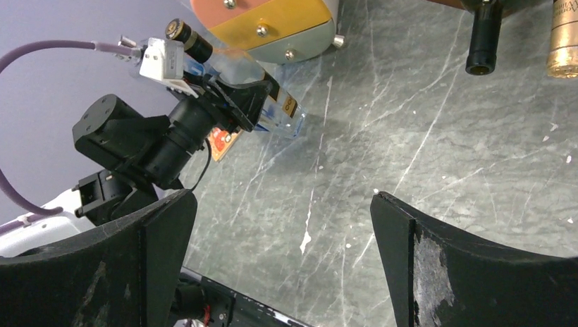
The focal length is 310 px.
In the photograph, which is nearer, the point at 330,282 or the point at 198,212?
the point at 330,282

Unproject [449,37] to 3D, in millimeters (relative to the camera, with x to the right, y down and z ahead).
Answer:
(239, -187, 446)

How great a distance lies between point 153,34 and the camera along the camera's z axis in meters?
0.844

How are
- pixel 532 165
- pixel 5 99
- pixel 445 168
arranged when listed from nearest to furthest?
1. pixel 532 165
2. pixel 445 168
3. pixel 5 99

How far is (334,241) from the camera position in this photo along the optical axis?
1.600 feet

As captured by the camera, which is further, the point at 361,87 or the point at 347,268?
the point at 361,87

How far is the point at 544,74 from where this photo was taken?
0.361 metres

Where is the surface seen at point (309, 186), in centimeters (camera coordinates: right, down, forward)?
(3.6, 4.1, 54.5)

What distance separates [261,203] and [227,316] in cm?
22.2

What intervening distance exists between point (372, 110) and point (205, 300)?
494 mm

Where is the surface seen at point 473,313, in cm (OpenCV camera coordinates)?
(4.0, 3.2, 6.5)

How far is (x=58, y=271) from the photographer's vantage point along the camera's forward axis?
6.5 centimetres

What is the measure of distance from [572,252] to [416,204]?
0.543 ft

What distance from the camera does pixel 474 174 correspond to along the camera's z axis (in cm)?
38.4

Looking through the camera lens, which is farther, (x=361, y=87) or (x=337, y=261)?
(x=361, y=87)

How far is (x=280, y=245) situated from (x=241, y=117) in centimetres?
25.7

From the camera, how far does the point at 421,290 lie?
90 mm

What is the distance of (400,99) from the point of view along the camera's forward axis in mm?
474

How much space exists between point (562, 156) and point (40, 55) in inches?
36.63

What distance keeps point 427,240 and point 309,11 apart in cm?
45.5

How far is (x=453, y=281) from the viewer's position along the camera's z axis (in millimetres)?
72

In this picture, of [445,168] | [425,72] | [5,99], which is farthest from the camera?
[5,99]

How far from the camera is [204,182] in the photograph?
2.440ft
